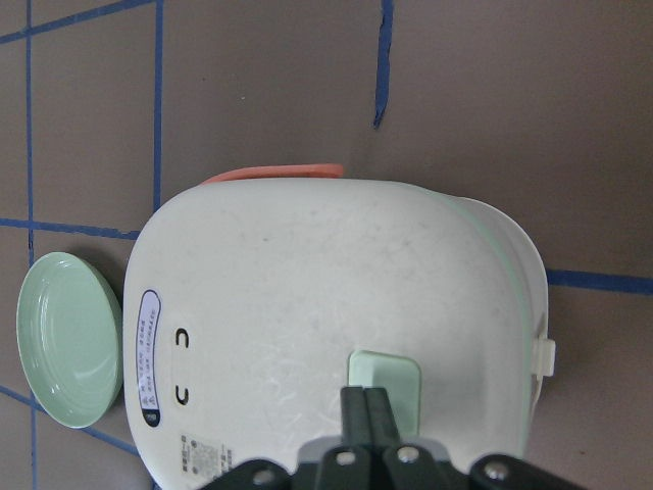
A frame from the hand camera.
What's the distance from my viewpoint to the button seen at <393, 382>?
Approx. 15.7 centimeters.

Hey, which is nearer the camera, the spot at pixel <65, 378> or the spot at pixel <457, 312>?
The spot at pixel <457, 312>.

The spot at pixel <631, 428> — depth?
Approx. 28.4 centimeters.

The spot at pixel <243, 158> and the spot at pixel <333, 215>: which is further from the camera?
The spot at pixel <243, 158>.

